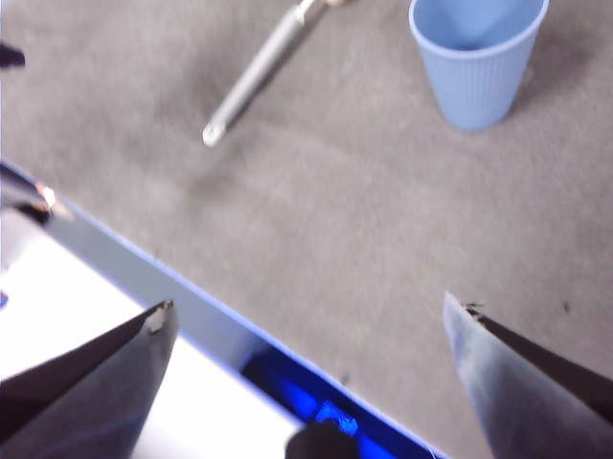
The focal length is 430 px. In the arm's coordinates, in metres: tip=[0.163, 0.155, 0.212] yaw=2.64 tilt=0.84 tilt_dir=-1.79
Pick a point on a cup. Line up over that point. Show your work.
Cup: pixel (479, 62)
Spot straight below the gripper: (394, 379)
Gap right in the image ≈ 0.079 m
Gap up in the image ≈ 0.181 m
Image right, in the arm's axes = (cos(yaw), sin(yaw)) = (cos(2.64), sin(2.64)) = (-0.877, 0.481)
Image up, in the arm's axes = (-sin(yaw), cos(yaw)) = (-0.481, -0.877)
Move = gap right * image right + gap up * image up = 0.079 * (-0.877, 0.481) + 0.181 * (-0.481, -0.877) = (-0.156, -0.121) m
Goal = tip + move = (0.163, 0.155) + (-0.156, -0.121) = (0.007, 0.034) m
Length of the move = sqrt((-0.156)^2 + (-0.121)^2) = 0.197 m
Lined up already (within 0.02 m)? 0.197 >= 0.02, so no
